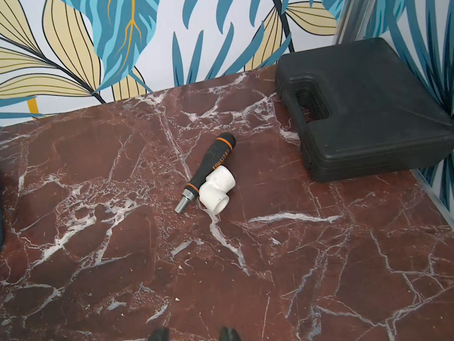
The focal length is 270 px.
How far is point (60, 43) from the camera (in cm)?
50.9
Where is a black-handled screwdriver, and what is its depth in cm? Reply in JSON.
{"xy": [223, 145], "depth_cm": 43.6}
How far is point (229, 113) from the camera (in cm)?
52.0
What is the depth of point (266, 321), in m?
0.330
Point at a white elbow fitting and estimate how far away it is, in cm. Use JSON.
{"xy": [220, 181], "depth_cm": 40.3}
